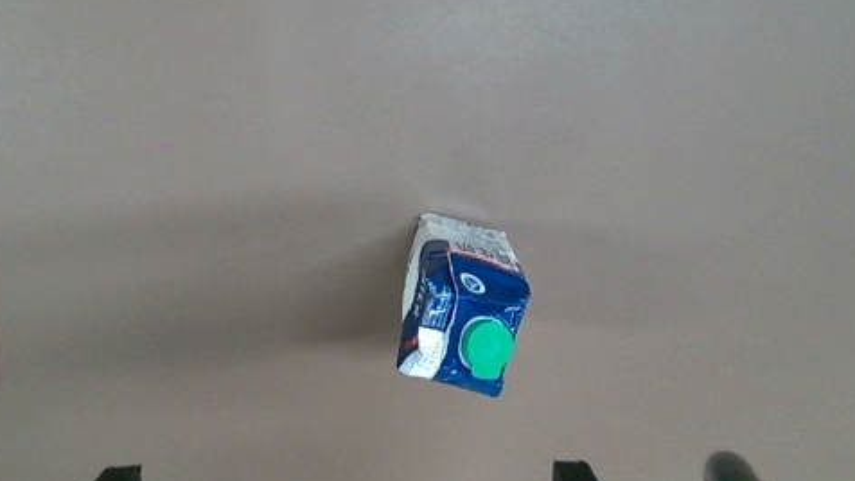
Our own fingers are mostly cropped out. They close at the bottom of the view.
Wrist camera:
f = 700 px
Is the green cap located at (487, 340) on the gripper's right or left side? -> right
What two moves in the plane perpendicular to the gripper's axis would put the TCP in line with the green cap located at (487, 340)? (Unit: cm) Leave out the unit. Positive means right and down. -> (6.9, 4.0)
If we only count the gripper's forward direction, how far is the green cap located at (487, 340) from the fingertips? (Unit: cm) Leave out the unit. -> 25.0
